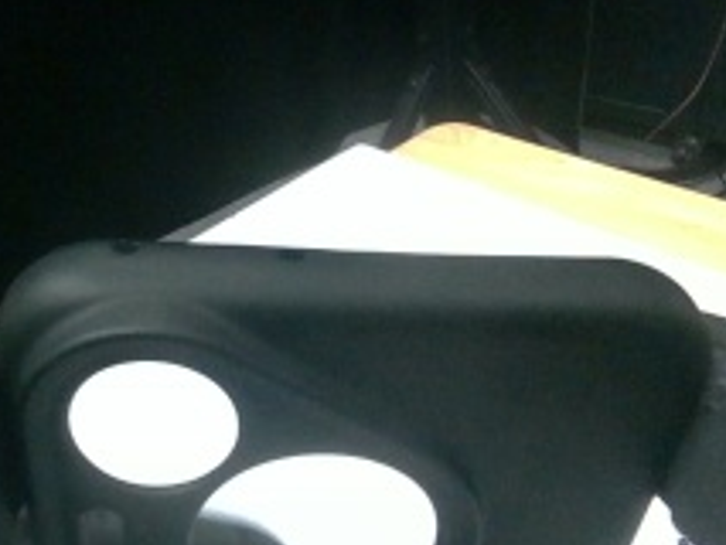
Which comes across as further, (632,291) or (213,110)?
(213,110)

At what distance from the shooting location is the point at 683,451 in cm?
8.8

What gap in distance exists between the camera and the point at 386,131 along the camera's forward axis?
5.239 feet

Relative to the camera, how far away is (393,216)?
19.63 inches

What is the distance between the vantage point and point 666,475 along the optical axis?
0.296 feet

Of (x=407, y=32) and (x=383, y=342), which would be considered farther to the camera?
(x=407, y=32)

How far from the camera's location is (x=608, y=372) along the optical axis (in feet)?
0.269

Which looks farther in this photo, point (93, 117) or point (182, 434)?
point (93, 117)

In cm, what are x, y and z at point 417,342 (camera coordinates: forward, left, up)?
(7.7, -0.5, -0.7)

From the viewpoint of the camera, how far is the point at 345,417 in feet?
0.256

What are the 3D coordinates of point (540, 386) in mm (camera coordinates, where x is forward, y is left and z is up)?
(81, -18, -12)

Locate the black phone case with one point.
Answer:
(342,475)

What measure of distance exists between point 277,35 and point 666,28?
73.1 centimetres

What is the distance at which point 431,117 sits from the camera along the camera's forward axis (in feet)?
5.253

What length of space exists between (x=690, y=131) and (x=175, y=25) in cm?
108.5

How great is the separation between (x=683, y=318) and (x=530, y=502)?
2.6cm

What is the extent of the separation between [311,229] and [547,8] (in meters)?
1.102

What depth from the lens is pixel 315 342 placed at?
0.075 m
